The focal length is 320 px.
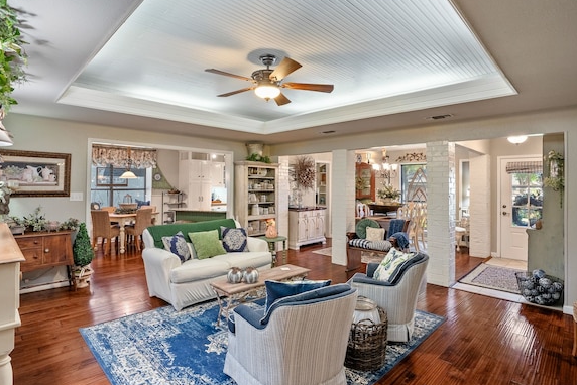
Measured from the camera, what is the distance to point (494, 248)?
21.9 feet

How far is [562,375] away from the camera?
2.50 metres

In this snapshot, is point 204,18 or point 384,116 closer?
point 204,18

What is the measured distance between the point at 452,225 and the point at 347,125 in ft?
7.06

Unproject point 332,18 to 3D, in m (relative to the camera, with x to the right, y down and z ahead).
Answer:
(0.33, -1.30, 2.46)

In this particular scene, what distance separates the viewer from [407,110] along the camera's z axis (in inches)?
159

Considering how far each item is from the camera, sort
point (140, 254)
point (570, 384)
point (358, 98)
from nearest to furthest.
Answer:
point (570, 384) → point (358, 98) → point (140, 254)

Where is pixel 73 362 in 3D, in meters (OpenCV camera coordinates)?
(-1.75, 1.38, 2.55)

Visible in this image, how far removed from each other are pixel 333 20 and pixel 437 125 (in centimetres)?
300

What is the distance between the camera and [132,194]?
911cm

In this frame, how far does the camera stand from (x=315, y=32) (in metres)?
2.68

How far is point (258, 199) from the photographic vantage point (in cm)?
699

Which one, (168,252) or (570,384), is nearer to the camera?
(570,384)

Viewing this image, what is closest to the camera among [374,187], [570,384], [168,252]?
[570,384]

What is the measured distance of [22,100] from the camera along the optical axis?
359cm

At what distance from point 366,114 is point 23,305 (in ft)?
16.0

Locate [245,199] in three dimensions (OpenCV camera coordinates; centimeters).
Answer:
(-87, 14, 654)

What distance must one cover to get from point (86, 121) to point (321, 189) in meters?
5.96

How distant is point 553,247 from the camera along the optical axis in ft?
13.8

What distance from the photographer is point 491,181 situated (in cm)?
670

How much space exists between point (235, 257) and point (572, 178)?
13.5 feet

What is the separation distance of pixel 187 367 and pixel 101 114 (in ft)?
11.0

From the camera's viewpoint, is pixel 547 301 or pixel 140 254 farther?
pixel 140 254
